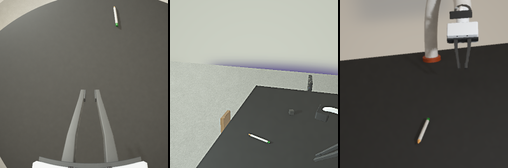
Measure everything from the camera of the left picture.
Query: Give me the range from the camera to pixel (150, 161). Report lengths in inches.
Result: 7.6 in
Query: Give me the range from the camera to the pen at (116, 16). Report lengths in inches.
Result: 9.6 in
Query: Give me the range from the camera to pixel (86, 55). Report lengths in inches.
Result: 9.6 in
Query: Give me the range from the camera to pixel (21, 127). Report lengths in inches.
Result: 9.3 in
